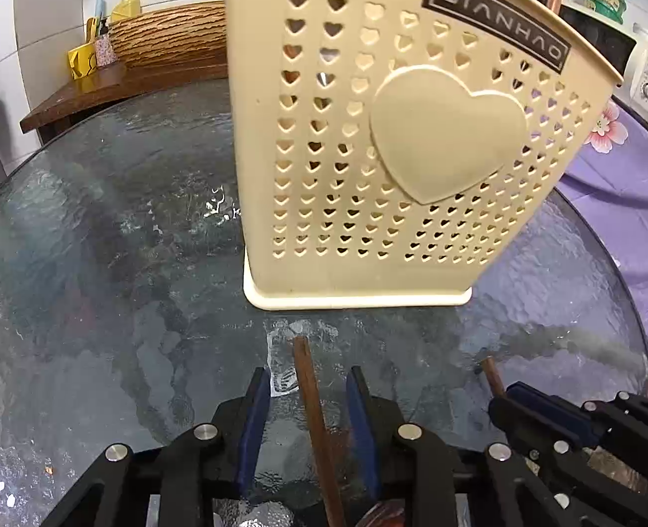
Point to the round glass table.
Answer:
[63, 270]

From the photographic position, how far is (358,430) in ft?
0.288

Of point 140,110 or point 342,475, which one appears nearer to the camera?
point 342,475

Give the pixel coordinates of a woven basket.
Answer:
[167, 37]

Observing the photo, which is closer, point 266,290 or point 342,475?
point 342,475

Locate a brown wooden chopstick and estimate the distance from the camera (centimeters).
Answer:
(311, 409), 11.9 centimeters

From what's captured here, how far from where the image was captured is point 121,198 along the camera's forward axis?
0.198 metres

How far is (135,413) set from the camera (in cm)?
10.6

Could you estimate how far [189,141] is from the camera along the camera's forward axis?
26.3 centimetres

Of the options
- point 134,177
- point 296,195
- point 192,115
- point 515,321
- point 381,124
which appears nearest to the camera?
point 381,124

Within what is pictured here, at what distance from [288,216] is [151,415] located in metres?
0.105

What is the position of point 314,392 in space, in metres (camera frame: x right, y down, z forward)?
(-0.004, 0.056, 0.125)

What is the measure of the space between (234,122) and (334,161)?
0.033m

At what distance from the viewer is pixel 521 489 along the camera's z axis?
4.6 cm

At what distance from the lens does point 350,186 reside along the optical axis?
100mm

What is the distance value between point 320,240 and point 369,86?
65mm

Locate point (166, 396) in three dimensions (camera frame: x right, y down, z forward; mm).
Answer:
(-71, 59, 115)

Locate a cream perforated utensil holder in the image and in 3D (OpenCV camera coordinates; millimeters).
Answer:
[390, 171], at (22, -30, 95)

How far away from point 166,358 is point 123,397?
0.099 ft

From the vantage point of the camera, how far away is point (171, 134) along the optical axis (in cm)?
27.4

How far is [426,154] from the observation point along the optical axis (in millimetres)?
90
